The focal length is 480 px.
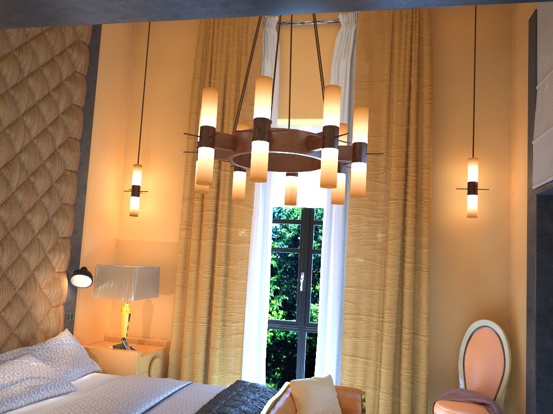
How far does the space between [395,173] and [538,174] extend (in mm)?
1213

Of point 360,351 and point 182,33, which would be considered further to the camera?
point 182,33

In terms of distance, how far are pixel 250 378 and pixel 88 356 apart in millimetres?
1462

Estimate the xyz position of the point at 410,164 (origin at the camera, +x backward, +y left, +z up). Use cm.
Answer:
(-439, -123, 48)

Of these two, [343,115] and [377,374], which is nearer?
[377,374]

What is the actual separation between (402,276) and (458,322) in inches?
25.9

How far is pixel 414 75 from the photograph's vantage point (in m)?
4.47

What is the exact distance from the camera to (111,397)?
10.1 ft

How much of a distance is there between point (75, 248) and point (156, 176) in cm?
119

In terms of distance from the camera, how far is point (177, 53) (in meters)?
5.20

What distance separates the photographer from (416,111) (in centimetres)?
444

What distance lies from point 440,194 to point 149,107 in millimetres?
3163

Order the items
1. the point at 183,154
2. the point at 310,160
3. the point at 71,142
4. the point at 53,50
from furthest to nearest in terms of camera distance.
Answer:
the point at 183,154, the point at 71,142, the point at 53,50, the point at 310,160

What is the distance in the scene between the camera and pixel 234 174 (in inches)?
129

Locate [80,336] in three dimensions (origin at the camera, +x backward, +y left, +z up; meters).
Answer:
(-4.54, 1.86, -1.13)

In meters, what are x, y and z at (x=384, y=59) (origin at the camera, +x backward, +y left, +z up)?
(-4.58, -1.04, 1.51)

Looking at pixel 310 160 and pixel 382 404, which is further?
pixel 382 404

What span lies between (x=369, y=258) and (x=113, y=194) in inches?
107

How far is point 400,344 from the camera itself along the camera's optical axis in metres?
4.31

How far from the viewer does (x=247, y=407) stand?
311 cm

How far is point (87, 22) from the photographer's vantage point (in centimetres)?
117

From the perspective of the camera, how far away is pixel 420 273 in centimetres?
431

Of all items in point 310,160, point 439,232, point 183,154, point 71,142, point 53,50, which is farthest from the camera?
point 183,154
